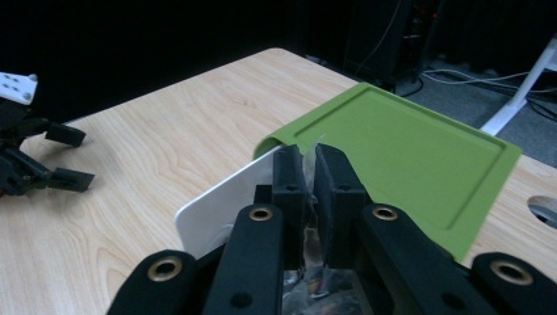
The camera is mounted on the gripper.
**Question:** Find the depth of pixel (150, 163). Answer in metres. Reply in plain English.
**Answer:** The camera is 0.372 m from pixel (150, 163).

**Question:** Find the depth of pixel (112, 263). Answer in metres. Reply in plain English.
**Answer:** The camera is 0.273 m from pixel (112, 263).

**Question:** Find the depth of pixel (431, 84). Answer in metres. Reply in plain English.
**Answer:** The camera is 1.690 m from pixel (431, 84).

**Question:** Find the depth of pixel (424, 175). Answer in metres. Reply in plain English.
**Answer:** The camera is 0.188 m from pixel (424, 175).

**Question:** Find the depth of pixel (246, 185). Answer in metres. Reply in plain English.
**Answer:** The camera is 0.213 m from pixel (246, 185).

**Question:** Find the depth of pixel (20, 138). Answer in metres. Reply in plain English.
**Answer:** The camera is 0.326 m from pixel (20, 138).

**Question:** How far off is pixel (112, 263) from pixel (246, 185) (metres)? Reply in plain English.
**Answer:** It's about 0.170 m.

